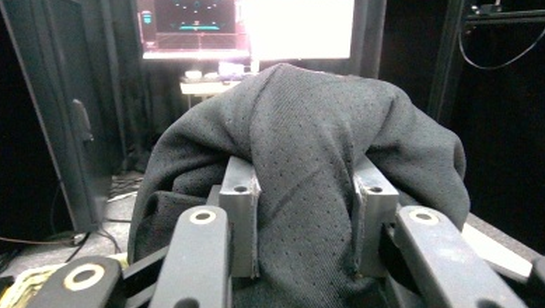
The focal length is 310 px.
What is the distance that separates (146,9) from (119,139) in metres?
0.815

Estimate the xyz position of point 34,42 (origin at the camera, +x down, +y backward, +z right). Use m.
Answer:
(-0.383, -1.015, -0.819)

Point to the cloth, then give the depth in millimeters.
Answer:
[304,167], 86 millimeters

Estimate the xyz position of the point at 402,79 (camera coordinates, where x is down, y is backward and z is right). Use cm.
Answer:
(-36.7, -149.7, 63.6)

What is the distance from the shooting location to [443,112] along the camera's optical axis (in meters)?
1.383

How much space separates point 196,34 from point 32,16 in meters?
0.770

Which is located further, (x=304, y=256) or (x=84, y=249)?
(x=84, y=249)

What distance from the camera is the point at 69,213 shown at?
1.260 metres

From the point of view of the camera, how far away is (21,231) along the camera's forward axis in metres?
1.190

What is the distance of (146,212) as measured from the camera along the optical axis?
11.0cm

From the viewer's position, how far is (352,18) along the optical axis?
6.094 ft

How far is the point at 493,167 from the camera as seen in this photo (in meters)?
1.287

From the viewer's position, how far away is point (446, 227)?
2.68 inches

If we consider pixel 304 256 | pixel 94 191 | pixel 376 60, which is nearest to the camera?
pixel 304 256

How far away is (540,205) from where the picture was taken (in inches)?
45.17

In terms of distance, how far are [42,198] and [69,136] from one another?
271 millimetres

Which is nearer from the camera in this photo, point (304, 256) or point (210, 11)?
point (304, 256)

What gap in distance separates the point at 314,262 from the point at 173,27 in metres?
1.728
